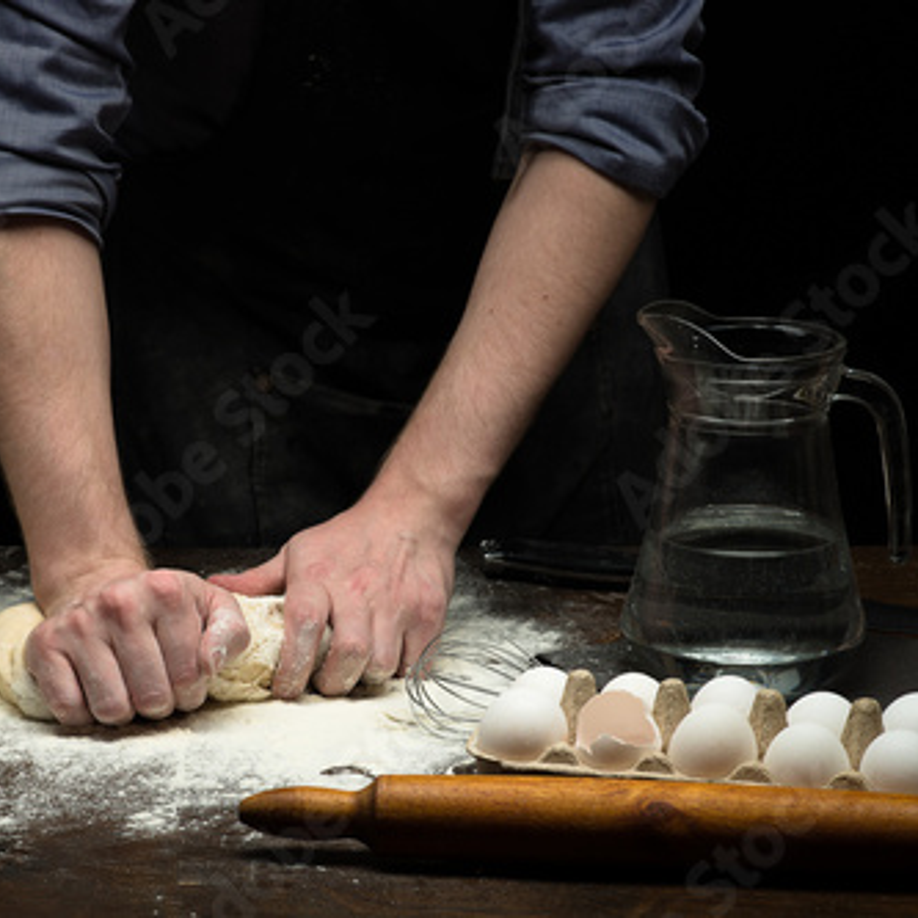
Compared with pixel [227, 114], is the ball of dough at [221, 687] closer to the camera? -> yes
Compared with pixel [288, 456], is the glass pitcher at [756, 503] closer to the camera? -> yes
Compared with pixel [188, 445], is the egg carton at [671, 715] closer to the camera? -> yes
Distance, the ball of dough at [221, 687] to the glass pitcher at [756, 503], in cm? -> 31 centimetres
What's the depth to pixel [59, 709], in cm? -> 157 centimetres
